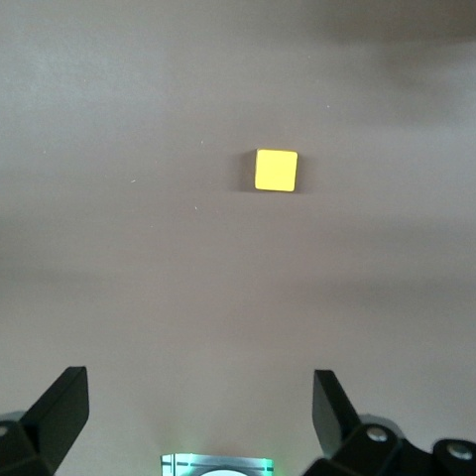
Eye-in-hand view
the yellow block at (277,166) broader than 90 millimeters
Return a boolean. false
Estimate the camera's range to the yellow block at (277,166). 48.7 centimeters
